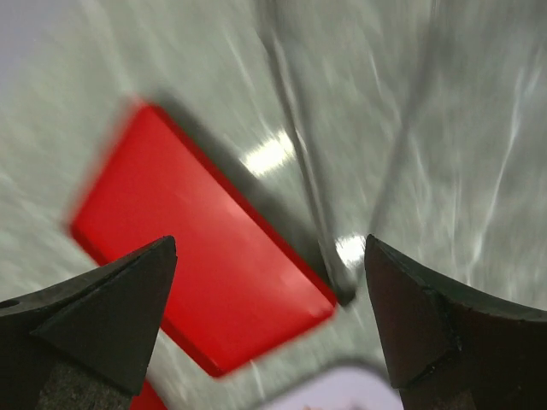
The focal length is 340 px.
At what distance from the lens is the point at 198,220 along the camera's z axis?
1.054 ft

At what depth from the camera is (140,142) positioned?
0.31m

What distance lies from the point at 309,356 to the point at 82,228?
11.12 inches

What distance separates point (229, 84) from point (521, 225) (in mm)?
249

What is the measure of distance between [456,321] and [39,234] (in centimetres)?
46.1

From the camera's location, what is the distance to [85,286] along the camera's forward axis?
0.09 meters

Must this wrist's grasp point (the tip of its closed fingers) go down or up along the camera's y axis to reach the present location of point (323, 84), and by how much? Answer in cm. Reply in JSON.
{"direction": "up", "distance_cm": 10.8}

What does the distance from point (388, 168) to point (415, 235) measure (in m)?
0.06

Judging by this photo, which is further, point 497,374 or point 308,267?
point 308,267

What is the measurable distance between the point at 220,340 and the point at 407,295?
31.3cm

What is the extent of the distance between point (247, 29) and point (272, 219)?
0.16 metres

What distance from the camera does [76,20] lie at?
29.4 centimetres

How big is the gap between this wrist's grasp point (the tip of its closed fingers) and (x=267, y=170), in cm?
14.7

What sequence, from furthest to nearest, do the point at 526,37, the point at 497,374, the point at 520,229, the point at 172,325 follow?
the point at 172,325 → the point at 520,229 → the point at 526,37 → the point at 497,374

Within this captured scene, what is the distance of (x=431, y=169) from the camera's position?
0.25 meters

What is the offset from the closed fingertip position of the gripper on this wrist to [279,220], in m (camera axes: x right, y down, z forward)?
(0.006, -0.003, 0.151)

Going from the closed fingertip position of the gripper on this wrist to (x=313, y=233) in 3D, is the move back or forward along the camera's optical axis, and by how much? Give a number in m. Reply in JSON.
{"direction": "forward", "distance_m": 0.146}

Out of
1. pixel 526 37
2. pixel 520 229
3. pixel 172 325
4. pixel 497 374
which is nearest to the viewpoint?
pixel 497 374

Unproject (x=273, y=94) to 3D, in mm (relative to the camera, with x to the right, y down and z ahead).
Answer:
(-5, -86, 265)

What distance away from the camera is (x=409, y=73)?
234mm

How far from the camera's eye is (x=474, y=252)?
0.26 metres

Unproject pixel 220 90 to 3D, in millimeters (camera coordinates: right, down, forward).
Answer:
(-49, -94, 277)

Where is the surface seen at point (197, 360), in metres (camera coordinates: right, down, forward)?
(-0.094, 0.180, 0.381)

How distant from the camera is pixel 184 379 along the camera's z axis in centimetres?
40.9

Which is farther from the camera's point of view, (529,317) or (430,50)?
(430,50)

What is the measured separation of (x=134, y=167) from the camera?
1.057 feet

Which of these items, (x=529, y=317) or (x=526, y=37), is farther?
(x=526, y=37)
